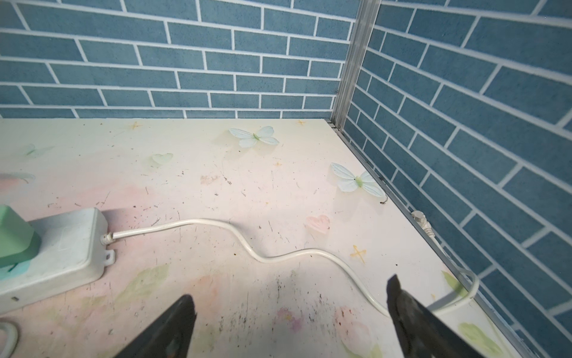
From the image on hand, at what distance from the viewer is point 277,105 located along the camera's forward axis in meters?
0.565

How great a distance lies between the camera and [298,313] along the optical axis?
0.214 meters

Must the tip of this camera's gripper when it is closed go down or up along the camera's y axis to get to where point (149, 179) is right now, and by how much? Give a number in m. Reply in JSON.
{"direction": "up", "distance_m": 0.063}

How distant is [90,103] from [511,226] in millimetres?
787

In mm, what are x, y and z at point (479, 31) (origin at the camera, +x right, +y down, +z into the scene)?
(265, -206, 283)

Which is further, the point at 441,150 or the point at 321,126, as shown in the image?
the point at 321,126

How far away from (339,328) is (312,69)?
1.753 feet

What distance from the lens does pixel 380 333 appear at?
0.695 feet

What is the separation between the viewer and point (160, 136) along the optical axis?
0.412 metres

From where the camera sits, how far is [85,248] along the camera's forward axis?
20.0 centimetres

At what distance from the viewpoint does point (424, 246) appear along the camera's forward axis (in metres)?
0.303

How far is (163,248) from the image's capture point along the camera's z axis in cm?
24.4

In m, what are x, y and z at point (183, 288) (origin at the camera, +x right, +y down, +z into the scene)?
(-0.116, 0.101, 0.216)

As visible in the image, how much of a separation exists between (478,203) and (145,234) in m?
0.470

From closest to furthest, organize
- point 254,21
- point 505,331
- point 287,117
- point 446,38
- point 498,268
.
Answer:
point 505,331 < point 498,268 < point 446,38 < point 254,21 < point 287,117

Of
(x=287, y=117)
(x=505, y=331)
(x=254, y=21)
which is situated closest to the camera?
(x=505, y=331)

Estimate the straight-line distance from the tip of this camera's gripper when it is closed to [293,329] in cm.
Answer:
13.7

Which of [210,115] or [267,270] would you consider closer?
[267,270]

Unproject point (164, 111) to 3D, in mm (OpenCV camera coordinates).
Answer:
(-310, -173, 491)

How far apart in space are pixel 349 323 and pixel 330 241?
0.097 m

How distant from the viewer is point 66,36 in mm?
368

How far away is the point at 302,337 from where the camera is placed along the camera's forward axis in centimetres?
19.9

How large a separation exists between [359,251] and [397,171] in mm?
247

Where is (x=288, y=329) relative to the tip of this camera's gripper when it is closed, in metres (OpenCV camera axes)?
(-0.002, 0.083, 0.109)

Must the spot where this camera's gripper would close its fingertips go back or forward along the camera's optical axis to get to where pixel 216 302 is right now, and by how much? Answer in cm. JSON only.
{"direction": "forward", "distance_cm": 11.6}

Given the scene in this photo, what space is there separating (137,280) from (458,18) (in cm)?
54.5
